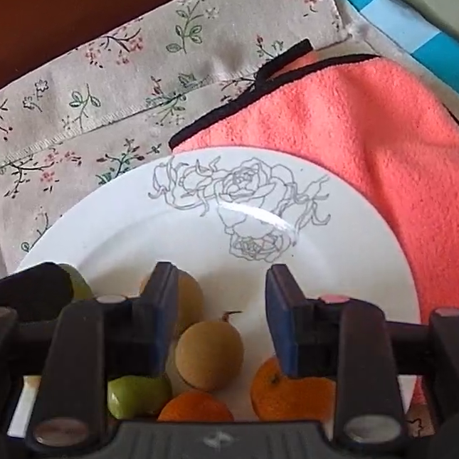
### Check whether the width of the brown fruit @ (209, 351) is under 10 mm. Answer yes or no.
no

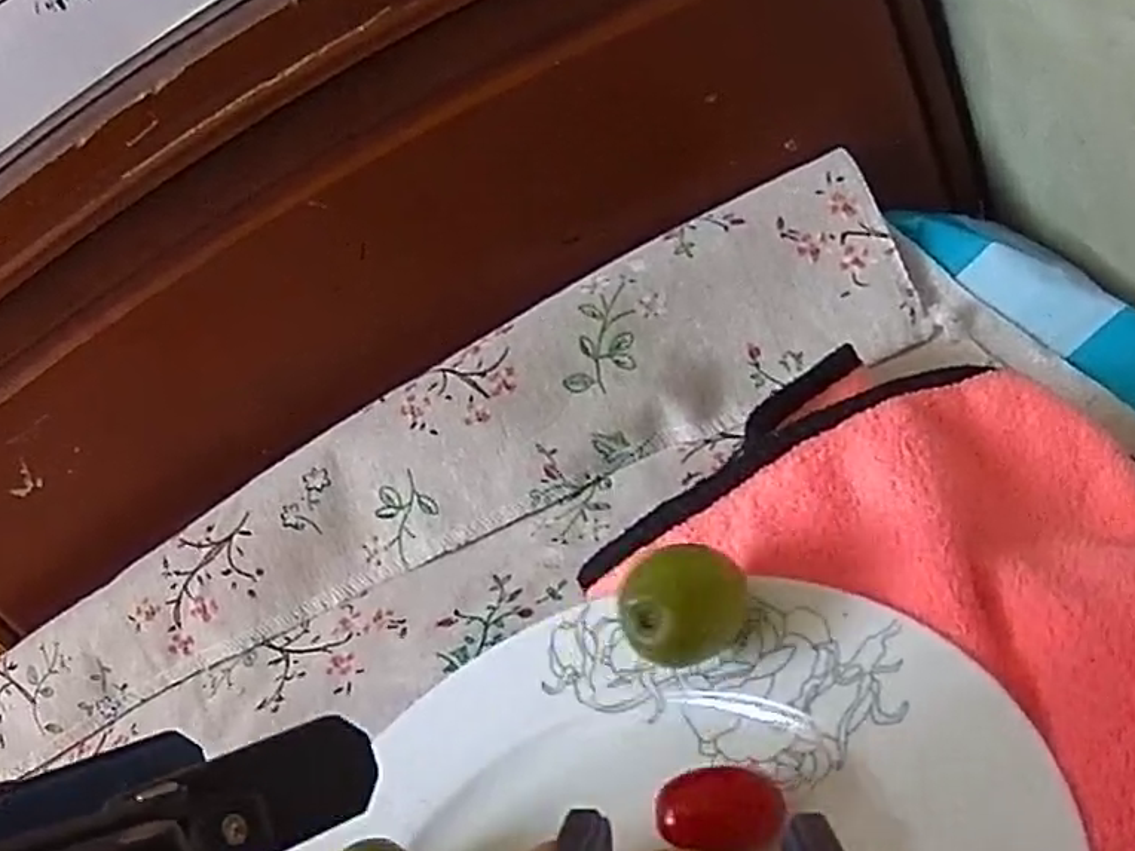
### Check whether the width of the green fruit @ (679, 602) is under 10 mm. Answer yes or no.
no

